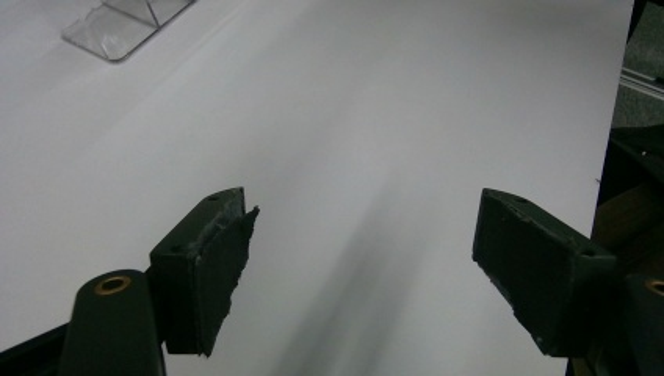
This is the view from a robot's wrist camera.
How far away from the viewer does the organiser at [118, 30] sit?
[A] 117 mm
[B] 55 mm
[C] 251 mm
C
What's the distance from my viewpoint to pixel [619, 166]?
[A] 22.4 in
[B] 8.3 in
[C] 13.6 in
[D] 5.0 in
C
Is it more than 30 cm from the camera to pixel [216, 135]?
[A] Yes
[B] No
B
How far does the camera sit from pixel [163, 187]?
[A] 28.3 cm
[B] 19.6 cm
B
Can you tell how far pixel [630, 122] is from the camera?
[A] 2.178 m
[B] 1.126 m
B
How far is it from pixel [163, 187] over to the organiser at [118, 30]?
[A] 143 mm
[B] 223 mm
A
